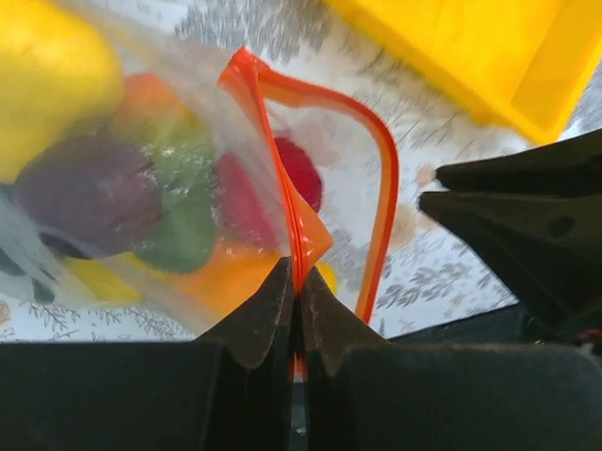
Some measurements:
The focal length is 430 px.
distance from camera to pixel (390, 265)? From the viewpoint of this photo, pixel (390, 265) is 40.0 cm away.
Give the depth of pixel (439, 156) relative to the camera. The z-distance from the camera to pixel (439, 156) is 39.3 cm.
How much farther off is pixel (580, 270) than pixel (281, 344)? The depth gap between pixel (281, 344) and the farther pixel (580, 270) is 7.3 cm.
